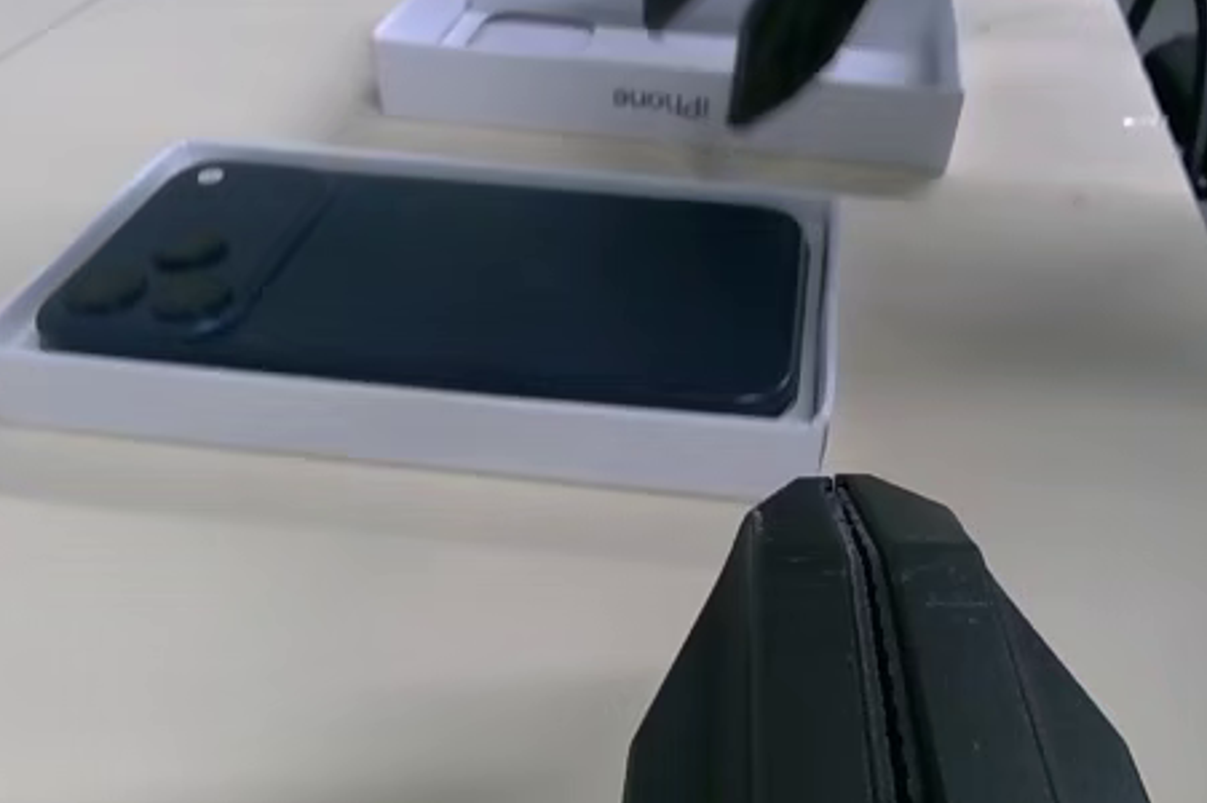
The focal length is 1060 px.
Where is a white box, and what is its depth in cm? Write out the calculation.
Location: (737, 456)
Opposite edges: (40, 272), (834, 352)
Size in the image = √((834 − 40)² + (352 − 272)²) = 798 px
Real size ≈ 16.3 cm
Distance from the camera = focal length × real size ÷ size in the image = 1060 × 16.3 ÷ 798 = 21.7 cm
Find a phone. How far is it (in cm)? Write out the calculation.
Location: (285, 269)
Opposite edges: (98, 250), (804, 315)
Size in the image = √((804 − 98)² + (315 − 250)²) = 709 px
Real size ≈ 14.9 cm
Distance from the camera = focal length × real size ÷ size in the image = 1060 × 14.9 ÷ 709 = 22.3 cm
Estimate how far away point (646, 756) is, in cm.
7.0
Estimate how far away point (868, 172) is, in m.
0.31
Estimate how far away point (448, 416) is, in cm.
19.9
